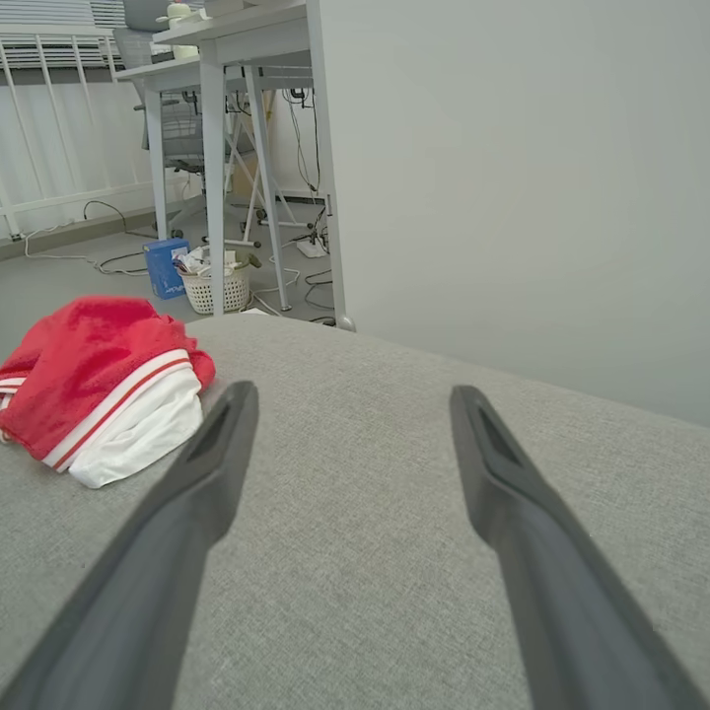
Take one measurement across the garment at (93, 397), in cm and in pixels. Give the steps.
Physical span ≈ 15.3 cm
Opposite edges: (65, 470), (133, 299)
Apparent span = √((133 − 65)² + (470 − 299)²) = 184 px
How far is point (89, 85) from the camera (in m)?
2.647
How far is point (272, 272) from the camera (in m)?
1.970
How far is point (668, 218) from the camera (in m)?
0.477
